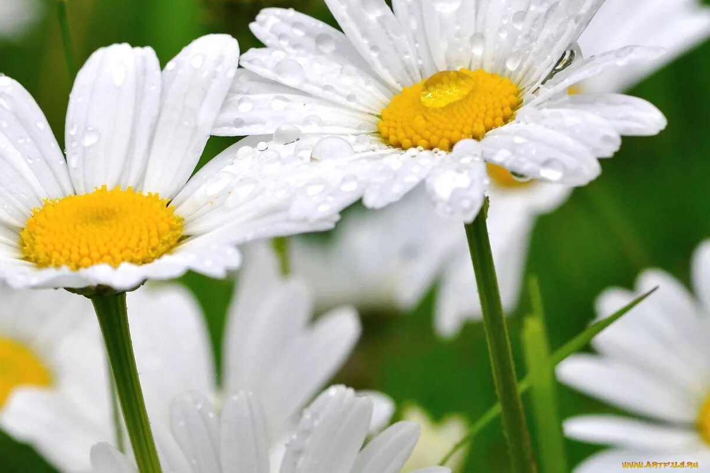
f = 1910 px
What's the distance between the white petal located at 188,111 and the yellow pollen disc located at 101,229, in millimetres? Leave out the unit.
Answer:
19
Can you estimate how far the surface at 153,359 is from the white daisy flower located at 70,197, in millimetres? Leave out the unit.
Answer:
41
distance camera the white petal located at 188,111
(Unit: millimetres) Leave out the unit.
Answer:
194
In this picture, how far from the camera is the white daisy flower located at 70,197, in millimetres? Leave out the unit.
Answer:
193
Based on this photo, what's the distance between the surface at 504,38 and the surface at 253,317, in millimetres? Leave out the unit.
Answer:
54
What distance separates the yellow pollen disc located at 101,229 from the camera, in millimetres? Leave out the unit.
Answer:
182
